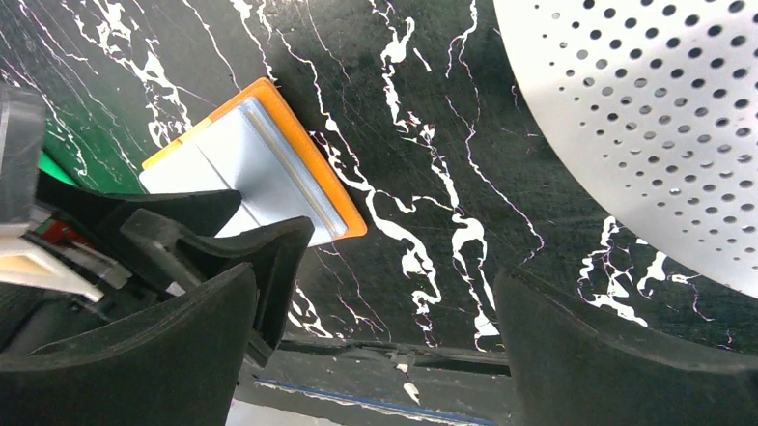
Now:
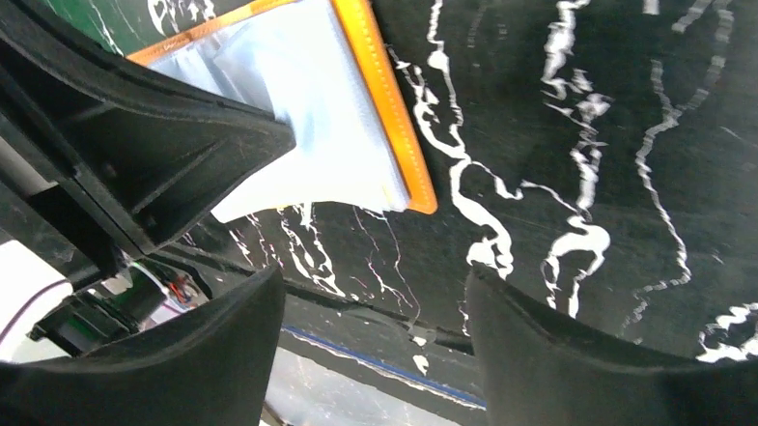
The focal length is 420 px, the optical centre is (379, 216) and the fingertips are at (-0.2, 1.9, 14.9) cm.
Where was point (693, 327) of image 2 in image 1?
[569, 285]
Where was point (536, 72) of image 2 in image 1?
[388, 119]
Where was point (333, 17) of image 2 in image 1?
[263, 111]
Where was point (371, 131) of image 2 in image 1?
[309, 184]
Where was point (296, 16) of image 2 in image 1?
[240, 115]
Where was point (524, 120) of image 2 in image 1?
[394, 152]
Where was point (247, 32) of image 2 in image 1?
[214, 131]
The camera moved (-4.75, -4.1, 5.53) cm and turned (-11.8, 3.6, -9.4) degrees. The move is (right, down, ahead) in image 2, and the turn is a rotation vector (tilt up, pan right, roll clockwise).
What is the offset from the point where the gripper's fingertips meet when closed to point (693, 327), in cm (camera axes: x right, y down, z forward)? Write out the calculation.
In image 1: (569, 285)
Lens distortion: small
With the camera's turn undone = (569, 285) rotated by (11.8, -3.6, 9.4) degrees = (529, 224)
Shift in x = 529 − 693 = -164 px
Pixels from centre = 529 − 379 = 150 px
Depth = (focal length × move right − pixels from centre × move ahead) ÷ shift = (420 × (-4.75) − 150 × 5.53) ÷ (-164) = (-1995 − 829.5) ÷ (-164) = -2824.5 ÷ (-164) = 17.2 cm
Right of the camera ≈ 13.0 cm
Down from the camera ≈ 4.6 cm
Offset = (right, down, depth) − fingertips = (13.0, 4.6, 17.2) − (-0.2, 1.9, 14.9) = (13.2, 2.7, 2.3) cm
Between the fingers? no
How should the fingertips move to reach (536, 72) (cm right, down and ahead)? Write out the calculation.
In image 1: (388, 119)
Lens distortion: small
With the camera's turn undone = (388, 119) rotated by (11.8, -3.6, 9.4) degrees = (386, 23)
Shift in x = 386 − 536 = -150 px
Pixels from centre = 386 − 379 = 7 px
Depth = (focal length × move right − pixels from centre × move ahead) ÷ shift = (420 × (-4.75) − 7 × 5.53) ÷ (-150) = (-1995 − 38.71) ÷ (-150) = -2033.71 ÷ (-150) = 13.6 cm
Right of the camera = (x − centre x) × depth ÷ focal length = (536 − 379) × 13.6 ÷ 420 = 5.1 cm
Down from the camera = (y − centre y) × depth ÷ focal length = (72 − 216) × 13.6 ÷ 420 = -4.7 cm
Offset = (right, down, depth) − fingertips = (5.1, -4.7, 13.6) − (-0.2, 1.9, 14.9) = (5.3, -6.6, -1.3) cm
Between the fingers? no
